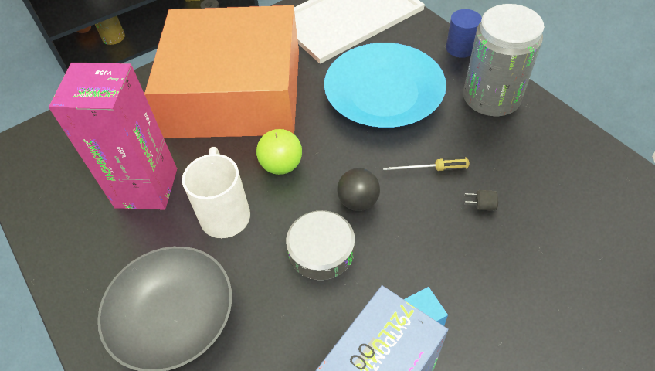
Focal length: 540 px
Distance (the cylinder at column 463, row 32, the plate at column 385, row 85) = 149 millimetres.
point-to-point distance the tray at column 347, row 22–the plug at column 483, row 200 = 433 millimetres.
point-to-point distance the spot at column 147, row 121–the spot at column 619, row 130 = 1554 millimetres.
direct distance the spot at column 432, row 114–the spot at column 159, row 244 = 438 millimetres.
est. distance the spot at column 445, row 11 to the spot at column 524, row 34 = 1488 millimetres.
